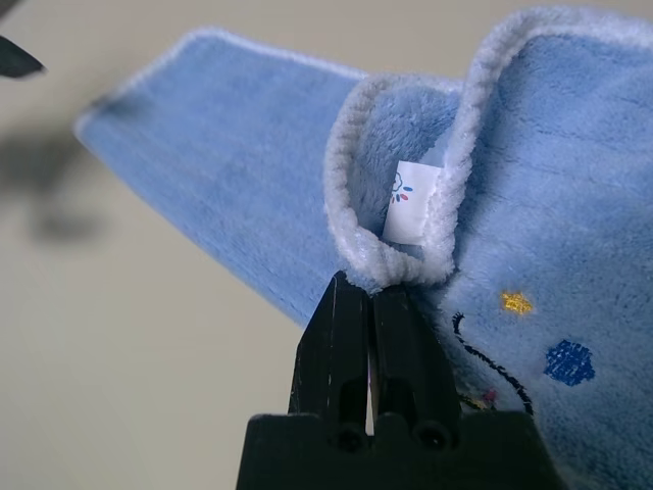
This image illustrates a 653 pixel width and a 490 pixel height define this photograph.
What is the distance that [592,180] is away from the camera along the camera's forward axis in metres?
0.129

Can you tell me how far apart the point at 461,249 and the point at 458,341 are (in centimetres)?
3.0

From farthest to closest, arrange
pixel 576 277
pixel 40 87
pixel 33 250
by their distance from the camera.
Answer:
pixel 40 87 > pixel 33 250 > pixel 576 277

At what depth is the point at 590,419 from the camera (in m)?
0.106

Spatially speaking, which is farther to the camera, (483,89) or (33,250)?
(33,250)

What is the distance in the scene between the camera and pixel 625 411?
0.104 meters

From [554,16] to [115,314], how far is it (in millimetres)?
239

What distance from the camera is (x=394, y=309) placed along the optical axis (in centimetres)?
9.8

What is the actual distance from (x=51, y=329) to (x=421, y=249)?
0.693 ft

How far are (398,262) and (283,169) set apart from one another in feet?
0.365

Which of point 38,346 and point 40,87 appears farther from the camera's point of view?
point 40,87

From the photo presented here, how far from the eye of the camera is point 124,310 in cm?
21.0

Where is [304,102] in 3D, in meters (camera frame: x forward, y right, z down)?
(0.220, -0.009, -0.078)

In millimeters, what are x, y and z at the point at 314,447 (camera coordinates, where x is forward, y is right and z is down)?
(60, -1, 30)

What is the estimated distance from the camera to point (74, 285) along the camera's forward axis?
0.233 m

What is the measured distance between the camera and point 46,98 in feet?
1.128

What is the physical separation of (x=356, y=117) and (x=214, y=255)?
10.2 centimetres

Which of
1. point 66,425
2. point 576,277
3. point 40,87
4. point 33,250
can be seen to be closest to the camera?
point 576,277

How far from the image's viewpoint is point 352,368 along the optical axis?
0.081m

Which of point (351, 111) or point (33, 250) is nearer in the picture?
point (351, 111)

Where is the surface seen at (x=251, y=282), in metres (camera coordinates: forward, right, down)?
(0.187, -0.032, 0.017)

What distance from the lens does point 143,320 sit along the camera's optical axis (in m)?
0.203
